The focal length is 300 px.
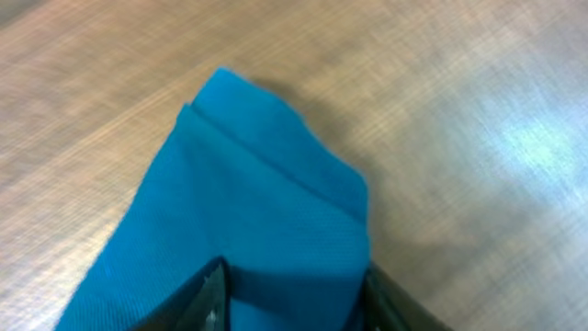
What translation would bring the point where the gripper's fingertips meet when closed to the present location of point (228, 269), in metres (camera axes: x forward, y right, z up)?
(0.005, -0.021, -0.001)

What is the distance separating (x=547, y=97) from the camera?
0.11m

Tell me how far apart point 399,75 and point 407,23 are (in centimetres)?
2.8

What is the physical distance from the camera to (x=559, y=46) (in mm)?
120

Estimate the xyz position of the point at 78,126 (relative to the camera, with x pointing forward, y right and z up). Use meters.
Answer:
(0.137, -0.100, 0.019)

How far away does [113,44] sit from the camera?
0.15m

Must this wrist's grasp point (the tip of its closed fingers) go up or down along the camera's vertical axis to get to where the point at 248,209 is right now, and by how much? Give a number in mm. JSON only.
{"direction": "up", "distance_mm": 19}

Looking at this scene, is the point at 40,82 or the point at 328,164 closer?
the point at 328,164

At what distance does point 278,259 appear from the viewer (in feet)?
0.30

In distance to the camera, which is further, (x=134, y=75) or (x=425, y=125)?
(x=134, y=75)

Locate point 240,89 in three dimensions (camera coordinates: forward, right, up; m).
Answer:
(0.123, -0.022, 0.032)

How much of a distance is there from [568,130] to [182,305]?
14.1 centimetres

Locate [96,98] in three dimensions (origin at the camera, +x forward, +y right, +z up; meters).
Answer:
(0.141, -0.095, 0.032)

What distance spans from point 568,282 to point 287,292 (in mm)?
90

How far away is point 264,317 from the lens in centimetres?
9.0

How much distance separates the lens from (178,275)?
10.3 cm

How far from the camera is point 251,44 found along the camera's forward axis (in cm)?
13.9

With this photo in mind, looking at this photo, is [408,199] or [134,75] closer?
[408,199]

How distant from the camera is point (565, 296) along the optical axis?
9.4 centimetres

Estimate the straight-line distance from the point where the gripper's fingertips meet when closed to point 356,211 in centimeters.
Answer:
3.0

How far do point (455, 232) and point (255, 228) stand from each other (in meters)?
0.07

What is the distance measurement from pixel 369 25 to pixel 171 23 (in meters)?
0.10

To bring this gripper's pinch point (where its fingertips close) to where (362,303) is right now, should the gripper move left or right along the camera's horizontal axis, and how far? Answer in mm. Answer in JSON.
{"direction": "right", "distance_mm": 20}

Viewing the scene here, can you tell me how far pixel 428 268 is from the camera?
10.1cm

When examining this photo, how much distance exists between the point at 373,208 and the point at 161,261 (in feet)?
0.26
